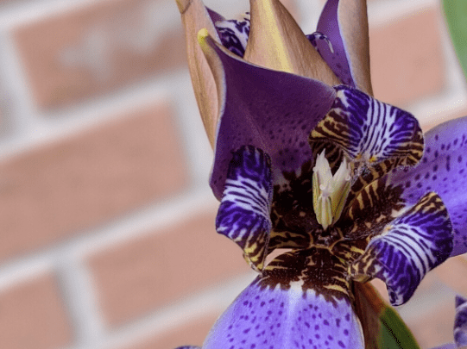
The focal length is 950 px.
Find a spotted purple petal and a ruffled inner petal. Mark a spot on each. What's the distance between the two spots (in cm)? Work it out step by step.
Spotted purple petal: at (265, 115), depth ≈ 16.5 cm
Ruffled inner petal: at (248, 204), depth ≈ 16.5 cm
Difference in the image plane ≈ 1.6 cm
Depth difference = 16.5 - 16.5 = 0.0 cm
Distance = √(difference in the image plane² + depth difference²) = √(1.6² + 0.0²) = 1.6 cm
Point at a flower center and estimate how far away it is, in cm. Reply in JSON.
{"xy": [330, 190], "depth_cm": 17.7}
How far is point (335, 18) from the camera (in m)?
0.18
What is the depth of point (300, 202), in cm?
18.7
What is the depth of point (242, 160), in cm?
16.7
